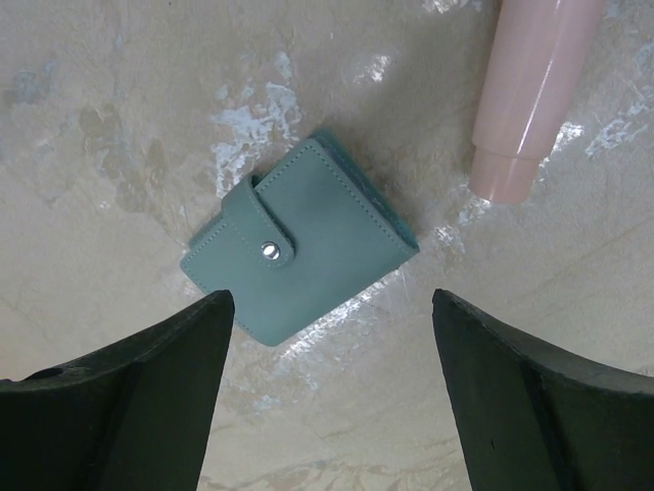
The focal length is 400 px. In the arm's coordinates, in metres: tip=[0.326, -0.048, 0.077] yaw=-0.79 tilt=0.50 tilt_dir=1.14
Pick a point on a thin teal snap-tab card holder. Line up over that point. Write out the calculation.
Thin teal snap-tab card holder: pixel (302, 235)
Where the gripper would land: (350, 251)
Error right in the image ≈ -0.023 m
Error up in the image ≈ 0.007 m
Image right, in the arm's axes = (cos(yaw), sin(yaw)) = (cos(-0.79), sin(-0.79)) = (0.704, -0.710)
Image up, in the arm's axes = (-sin(yaw), cos(yaw)) = (0.710, 0.704)
Move = error right × image right + error up × image up = -0.023 × (0.704, -0.710) + 0.007 × (0.710, 0.704) = (-0.011, 0.021) m
Target = tip + move = (0.326, -0.048) + (-0.011, 0.021) = (0.315, -0.027) m
Length of the move = √((-0.011)² + 0.021²) = 0.024 m
Lined up before the move (within 0.02 m)? 0.024 ≥ 0.02, so no
